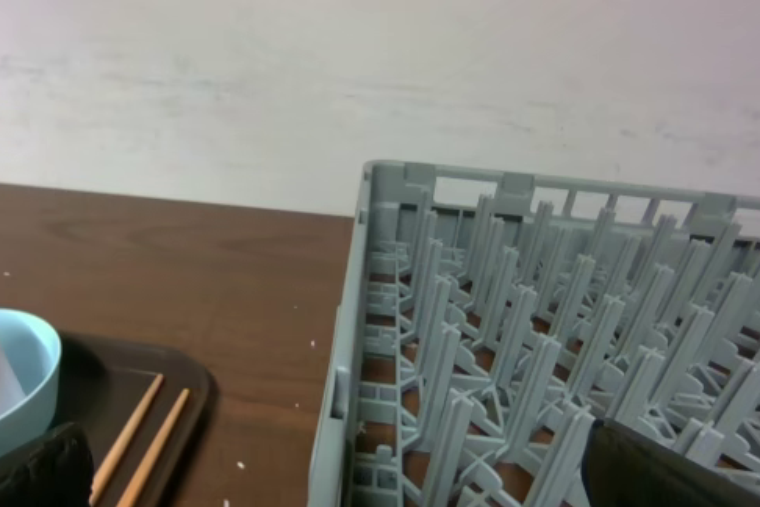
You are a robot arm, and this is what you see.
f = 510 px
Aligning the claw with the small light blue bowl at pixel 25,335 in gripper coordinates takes 18.9 centimetres left and 9.2 centimetres down.
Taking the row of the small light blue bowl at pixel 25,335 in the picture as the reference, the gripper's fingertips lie below it.
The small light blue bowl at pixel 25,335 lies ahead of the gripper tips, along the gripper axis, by 20.0 centimetres.
